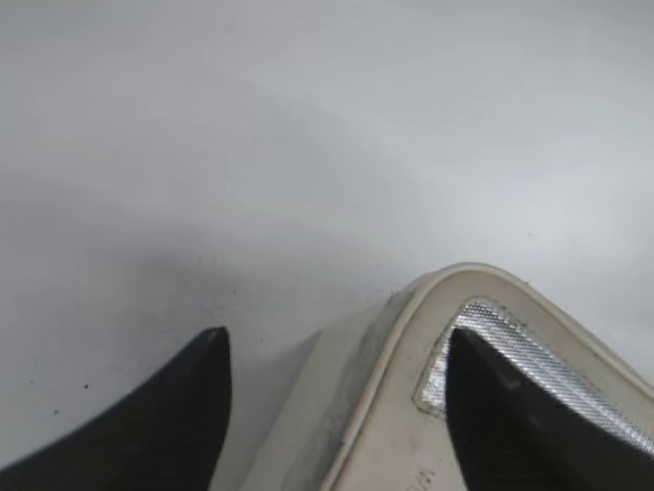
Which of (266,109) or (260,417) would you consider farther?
(266,109)

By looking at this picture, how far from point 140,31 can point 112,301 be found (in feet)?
0.632

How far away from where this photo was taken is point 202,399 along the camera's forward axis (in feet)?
0.318

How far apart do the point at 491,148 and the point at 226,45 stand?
209 mm

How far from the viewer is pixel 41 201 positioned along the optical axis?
315 mm

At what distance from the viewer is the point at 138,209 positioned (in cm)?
32.2

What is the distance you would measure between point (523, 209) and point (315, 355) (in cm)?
18.3

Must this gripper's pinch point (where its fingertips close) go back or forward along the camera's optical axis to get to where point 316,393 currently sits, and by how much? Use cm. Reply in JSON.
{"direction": "forward", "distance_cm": 18.2}

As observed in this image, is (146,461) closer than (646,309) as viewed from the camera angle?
Yes

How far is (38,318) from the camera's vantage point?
11.60 inches

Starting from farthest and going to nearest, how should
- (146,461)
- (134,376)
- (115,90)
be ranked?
(115,90) → (134,376) → (146,461)

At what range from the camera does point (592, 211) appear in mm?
372

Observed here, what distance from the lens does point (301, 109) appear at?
0.361 meters

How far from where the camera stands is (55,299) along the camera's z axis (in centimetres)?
29.9

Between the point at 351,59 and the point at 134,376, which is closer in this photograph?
the point at 134,376

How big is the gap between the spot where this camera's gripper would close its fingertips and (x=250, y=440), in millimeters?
199

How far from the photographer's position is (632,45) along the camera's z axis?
0.424 m

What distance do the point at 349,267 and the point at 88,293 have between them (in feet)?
0.529

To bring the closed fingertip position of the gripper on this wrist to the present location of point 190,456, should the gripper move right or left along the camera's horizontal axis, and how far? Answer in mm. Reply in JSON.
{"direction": "left", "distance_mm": 27}

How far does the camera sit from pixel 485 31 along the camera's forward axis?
40.7cm

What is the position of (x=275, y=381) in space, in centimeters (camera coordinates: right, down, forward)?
(-3.1, 9.2, 30.4)

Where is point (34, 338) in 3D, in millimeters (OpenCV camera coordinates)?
(-168, 63, 292)

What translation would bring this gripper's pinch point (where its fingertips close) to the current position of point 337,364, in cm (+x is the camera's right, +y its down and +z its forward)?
(0.4, 4.8, 19.0)

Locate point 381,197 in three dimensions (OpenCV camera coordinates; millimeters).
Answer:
(38, -21, 351)

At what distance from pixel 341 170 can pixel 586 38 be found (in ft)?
0.800

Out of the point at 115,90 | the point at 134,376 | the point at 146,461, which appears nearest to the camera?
the point at 146,461

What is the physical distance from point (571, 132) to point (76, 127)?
1.173 feet
